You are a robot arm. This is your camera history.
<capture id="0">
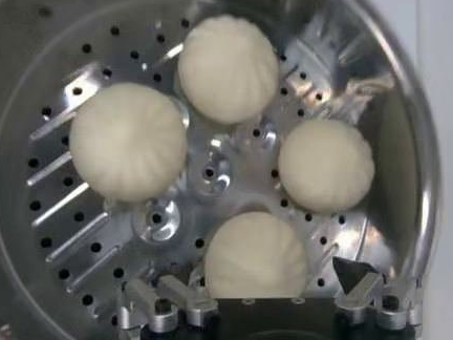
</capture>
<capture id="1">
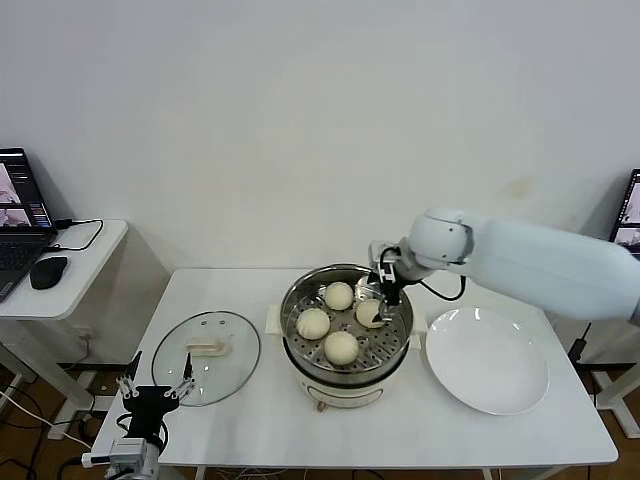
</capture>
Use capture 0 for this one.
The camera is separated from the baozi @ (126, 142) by 8 in.
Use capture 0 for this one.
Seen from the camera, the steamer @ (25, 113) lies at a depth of 9 in.
